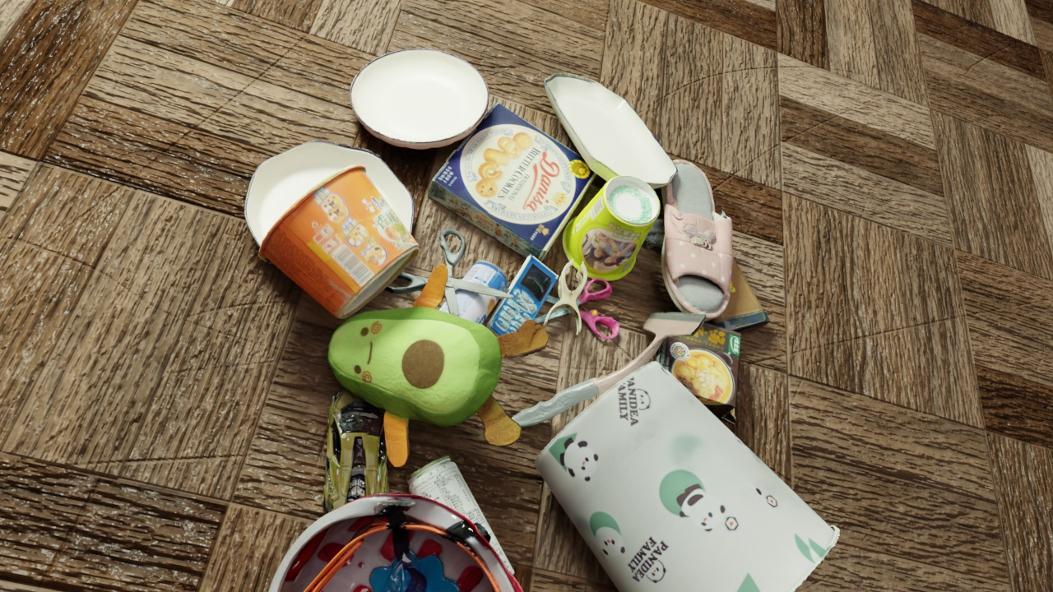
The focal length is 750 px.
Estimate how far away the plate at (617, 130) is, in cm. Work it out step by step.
Edge pixels: (568, 73), (654, 188)
True size ≈ 21.0 cm
Size in the image = √((654 − 568)² + (188 − 73)²) = 144 px
Depth = focal length × true size / size in the image = 750 × 21.0 / 144 = 109.4 cm
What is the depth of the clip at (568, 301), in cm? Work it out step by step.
Edge pixels: (569, 259), (577, 334)
True size ≈ 9.9 cm
Size in the image = √((577 − 569)² + (334 − 259)²) = 75 px
Depth = focal length × true size / size in the image = 750 × 9.9 / 75 = 99.0 cm
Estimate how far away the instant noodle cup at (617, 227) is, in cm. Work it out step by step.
Edge pixels: (649, 186), (577, 266)
True size ≈ 14.6 cm
Size in the image = √((649 − 577)² + (266 − 186)²) = 108 px
Depth = focal length × true size / size in the image = 750 × 14.6 / 108 = 101.4 cm
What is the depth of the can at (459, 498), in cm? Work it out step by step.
Edge pixels: (408, 486), (514, 572)
True size ≈ 14.6 cm
Size in the image = √((514 − 408)² + (572 − 486)²) = 136 px
Depth = focal length × true size / size in the image = 750 × 14.6 / 136 = 80.5 cm
